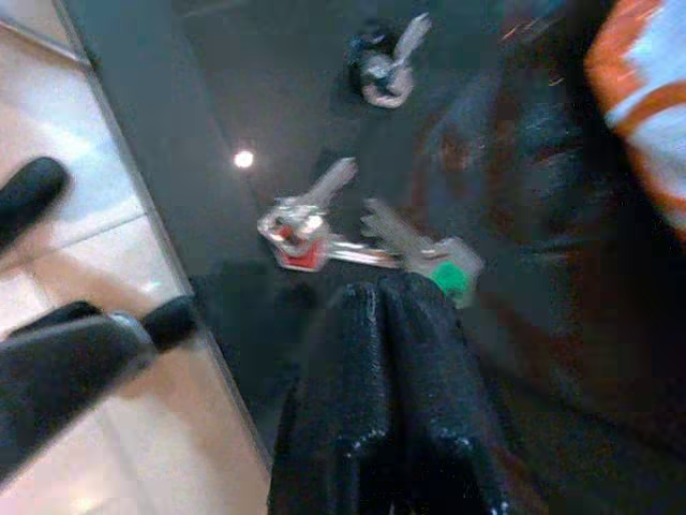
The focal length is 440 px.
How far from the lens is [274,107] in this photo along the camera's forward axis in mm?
154

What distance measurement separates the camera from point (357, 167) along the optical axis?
16.7 cm

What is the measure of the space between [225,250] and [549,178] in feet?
0.484

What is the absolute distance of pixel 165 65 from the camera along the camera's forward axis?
0.140 metres

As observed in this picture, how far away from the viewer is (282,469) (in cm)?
6.1

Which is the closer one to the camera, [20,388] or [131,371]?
[20,388]

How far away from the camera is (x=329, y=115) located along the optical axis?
164 mm

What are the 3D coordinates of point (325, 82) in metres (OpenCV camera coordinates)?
(-0.007, -0.064, 0.162)

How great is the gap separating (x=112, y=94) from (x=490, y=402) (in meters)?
0.137

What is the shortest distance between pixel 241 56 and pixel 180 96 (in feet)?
0.085

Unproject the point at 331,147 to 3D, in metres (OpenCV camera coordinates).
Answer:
(-0.004, -0.040, 0.164)

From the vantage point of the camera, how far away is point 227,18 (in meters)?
0.149

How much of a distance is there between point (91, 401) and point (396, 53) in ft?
0.948

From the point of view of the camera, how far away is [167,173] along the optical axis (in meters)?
0.140

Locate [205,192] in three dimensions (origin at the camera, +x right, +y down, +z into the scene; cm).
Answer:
(-4.6, -2.0, 14.4)

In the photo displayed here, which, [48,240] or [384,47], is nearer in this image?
[384,47]

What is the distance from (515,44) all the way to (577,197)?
0.075m

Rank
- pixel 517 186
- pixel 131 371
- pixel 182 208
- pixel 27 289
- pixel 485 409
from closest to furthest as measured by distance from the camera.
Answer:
pixel 485 409
pixel 182 208
pixel 517 186
pixel 131 371
pixel 27 289

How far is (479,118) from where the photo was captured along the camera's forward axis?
18.9 centimetres

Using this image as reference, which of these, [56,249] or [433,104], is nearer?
[433,104]

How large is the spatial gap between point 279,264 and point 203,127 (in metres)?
0.053

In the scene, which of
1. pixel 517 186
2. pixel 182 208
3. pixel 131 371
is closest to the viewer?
pixel 182 208

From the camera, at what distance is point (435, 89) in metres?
0.180
